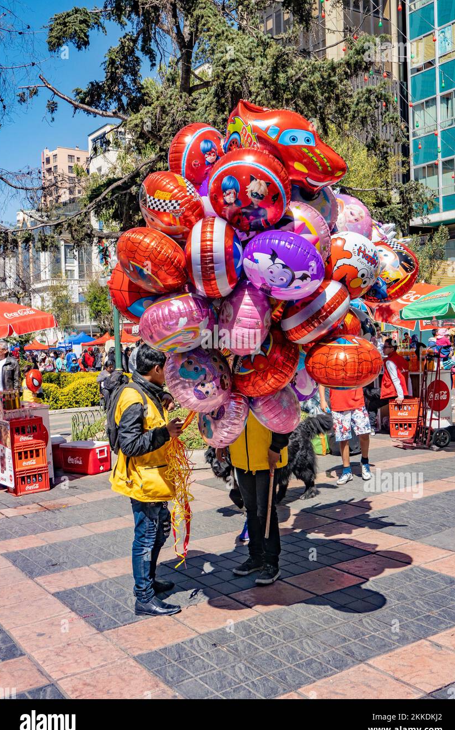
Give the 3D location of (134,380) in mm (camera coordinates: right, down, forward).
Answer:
(-632, 102, 4242)

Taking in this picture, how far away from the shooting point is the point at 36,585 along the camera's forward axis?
4933 millimetres

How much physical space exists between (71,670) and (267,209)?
2.84 m

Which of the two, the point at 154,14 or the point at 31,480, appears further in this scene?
the point at 154,14

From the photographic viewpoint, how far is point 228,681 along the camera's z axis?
3.36m

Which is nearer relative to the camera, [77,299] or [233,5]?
[233,5]

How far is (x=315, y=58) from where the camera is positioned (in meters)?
13.6

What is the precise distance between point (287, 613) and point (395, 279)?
2.38 m

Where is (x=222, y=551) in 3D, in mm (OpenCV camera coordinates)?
(-41, 1639, 5499)

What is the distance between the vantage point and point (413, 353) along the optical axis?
11863 millimetres

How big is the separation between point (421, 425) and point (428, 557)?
5268 millimetres

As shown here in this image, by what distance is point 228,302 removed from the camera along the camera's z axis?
3649 mm

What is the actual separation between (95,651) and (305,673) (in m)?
1.29

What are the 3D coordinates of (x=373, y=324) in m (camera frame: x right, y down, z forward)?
(1.19, -0.33, 5.10)

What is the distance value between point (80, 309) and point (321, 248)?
57452 mm

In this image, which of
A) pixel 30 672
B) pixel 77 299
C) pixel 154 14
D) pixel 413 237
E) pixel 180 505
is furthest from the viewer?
pixel 77 299

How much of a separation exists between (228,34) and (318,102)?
8.54 feet

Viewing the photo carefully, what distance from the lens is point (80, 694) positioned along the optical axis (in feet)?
10.8

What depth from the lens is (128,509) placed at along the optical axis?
7122 mm

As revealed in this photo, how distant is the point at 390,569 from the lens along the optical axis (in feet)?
16.0

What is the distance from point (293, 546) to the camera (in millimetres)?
5558

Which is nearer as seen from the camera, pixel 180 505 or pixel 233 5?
pixel 180 505

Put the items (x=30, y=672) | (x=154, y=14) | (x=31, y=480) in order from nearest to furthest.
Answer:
(x=30, y=672)
(x=31, y=480)
(x=154, y=14)
